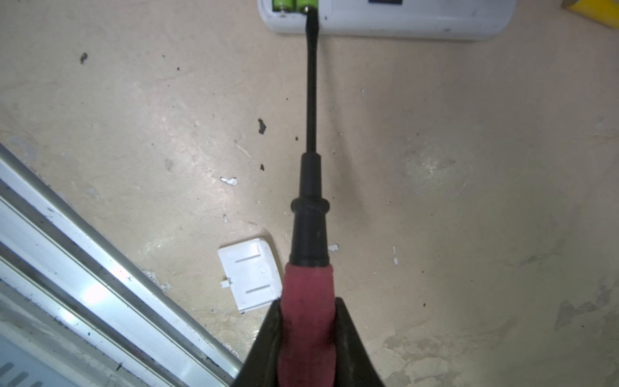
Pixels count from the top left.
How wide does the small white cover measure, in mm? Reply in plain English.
From the image, the width of the small white cover is estimated at 40 millimetres.

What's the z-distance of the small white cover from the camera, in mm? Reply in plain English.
The depth of the small white cover is 149 millimetres.

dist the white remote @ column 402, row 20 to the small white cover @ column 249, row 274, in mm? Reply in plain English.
The straight-line distance between the white remote and the small white cover is 164 millimetres.

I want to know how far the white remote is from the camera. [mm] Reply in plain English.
The image puts the white remote at a depth of 108 millimetres.

